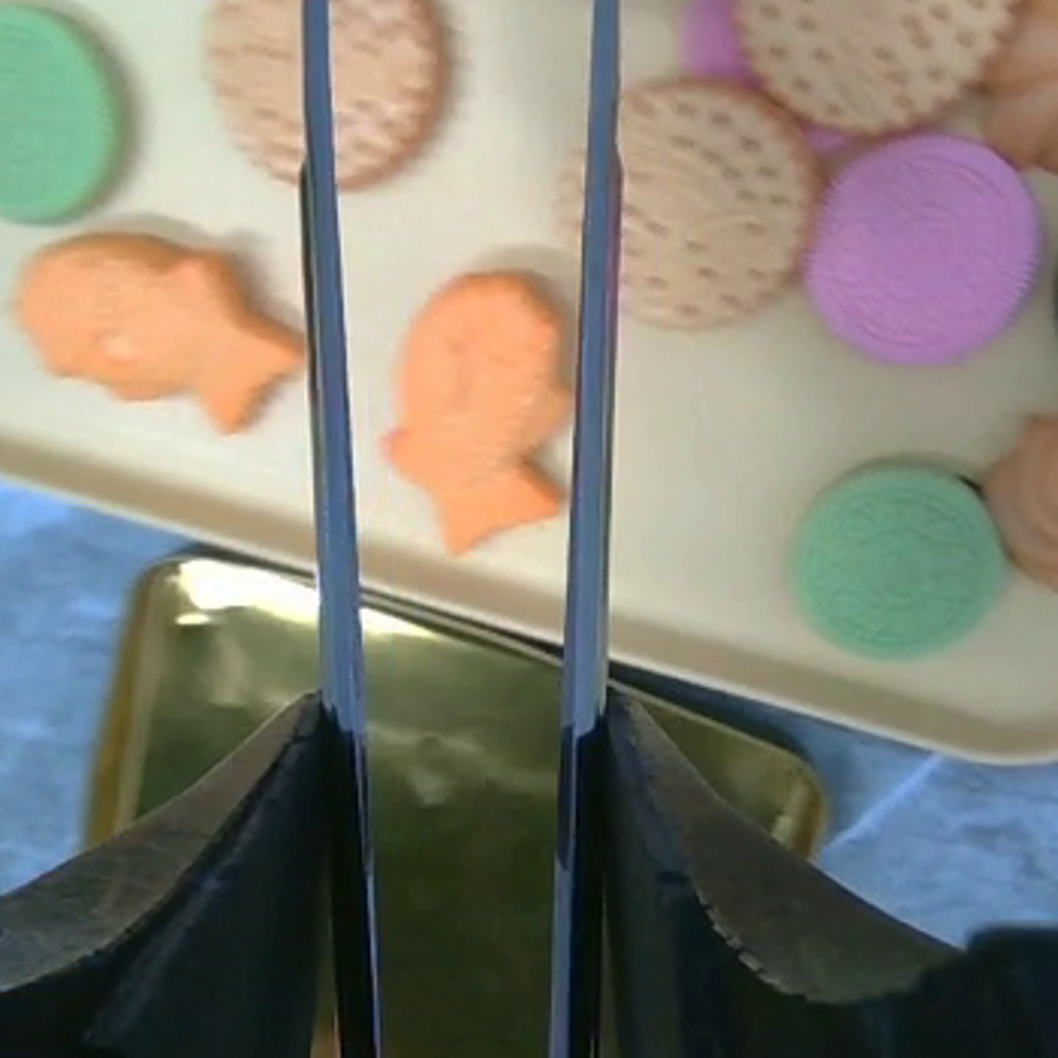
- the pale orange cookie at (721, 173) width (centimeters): 3.6
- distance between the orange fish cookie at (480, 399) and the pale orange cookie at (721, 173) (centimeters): 6.5
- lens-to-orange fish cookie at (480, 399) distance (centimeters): 24.6
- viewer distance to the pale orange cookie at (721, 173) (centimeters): 22.0
